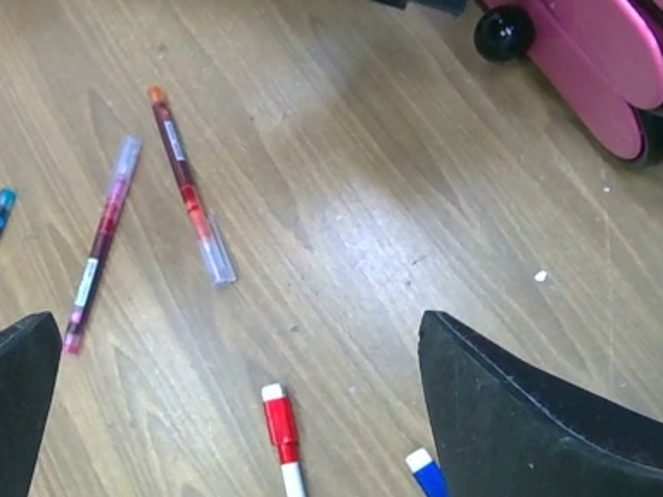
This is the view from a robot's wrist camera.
Q: The point at (561, 33) and the point at (47, 451): which one is nearer to the camera?
A: When the point at (561, 33) and the point at (47, 451) are compared by distance to the camera, the closer is the point at (561, 33).
Q: Need depth of the point at (524, 349) from the camera. Use cm.
A: The distance from the camera to the point at (524, 349) is 35.5cm.
Q: What depth does the camera see the point at (64, 421) at (cm)?
A: From the lens, the point at (64, 421) is about 39.0cm away.
Q: Say whether the point at (539, 244) is located less than 21cm from the camera that shot this.
A: No.
Q: How far does the camera sit from the point at (418, 21) (cm)?
A: The camera is separated from the point at (418, 21) by 41.5cm.
Q: Along the viewing direction, how far away is the point at (166, 477) (cm)?
A: The z-distance from the camera to the point at (166, 477) is 37.1cm.
